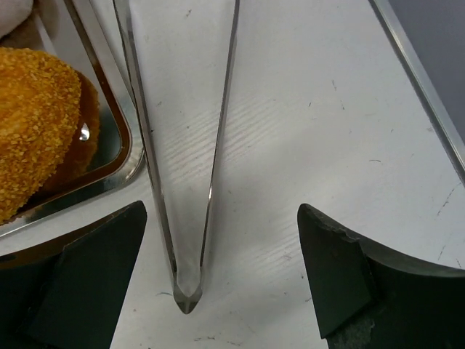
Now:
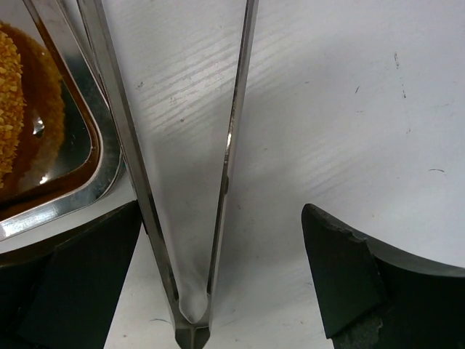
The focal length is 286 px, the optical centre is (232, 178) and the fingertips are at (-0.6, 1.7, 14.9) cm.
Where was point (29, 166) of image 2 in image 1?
[72, 165]
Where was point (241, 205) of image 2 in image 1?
[231, 190]
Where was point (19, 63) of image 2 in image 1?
[80, 87]
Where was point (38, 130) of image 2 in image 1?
[83, 137]
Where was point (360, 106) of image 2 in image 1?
[313, 115]
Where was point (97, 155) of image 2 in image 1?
[126, 152]
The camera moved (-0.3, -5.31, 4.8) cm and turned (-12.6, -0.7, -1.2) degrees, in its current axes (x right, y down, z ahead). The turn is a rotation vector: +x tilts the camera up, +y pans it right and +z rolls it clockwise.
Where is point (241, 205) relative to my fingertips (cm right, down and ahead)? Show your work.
In image 1: (231, 190)
Lens distortion: small
With the camera's turn undone = (231, 190) rotated by (12.6, 0.7, 1.2) degrees = (235, 127)
Parallax in y = 127 − 205 = -78 px
Pixels from centre = 127 − 178 = -51 px
Depth = (focal length × move down − pixels from centre × move ahead) / parallax = (286 × (-5.31) − (-51) × 4.8) / (-78) = (-1518.66 − (-244.8)) / (-78) = -1273.86 / (-78) = 16.3 cm
Right of the camera = (x − centre x) × depth / focal length = (241 − 232) × 16.3 / 286 = 0.5 cm
Down from the camera = (y − centre y) × depth / focal length = (205 − 178) × 16.3 / 286 = 1.5 cm
Offset = (right, down, depth) − fingertips = (0.5, 1.5, 16.3) − (-0.6, 1.7, 14.9) = (1.1, -0.2, 1.4) cm
Between the fingers? maybe
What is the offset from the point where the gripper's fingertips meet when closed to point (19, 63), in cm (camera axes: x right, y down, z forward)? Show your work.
In image 1: (80, 87)
Lens distortion: small
With the camera's turn undone = (80, 87) rotated by (12.6, 0.7, 1.2) degrees = (72, 9)
Parallax in y = 9 − 63 = -54 px
Pixels from centre = 9 − 178 = -169 px
Depth = (focal length × move down − pixels from centre × move ahead) / parallax = (286 × (-5.31) − (-169) × 4.8) / (-54) = (-1518.66 − (-811.2)) / (-54) = -707.46 / (-54) = 13.1 cm
Right of the camera ≈ -9.9 cm
Down from the camera ≈ -5.4 cm
Offset = (right, down, depth) − fingertips = (-9.9, -5.4, 13.1) − (-0.6, 1.7, 14.9) = (-9.3, -7.1, -1.8) cm
Between the fingers? no
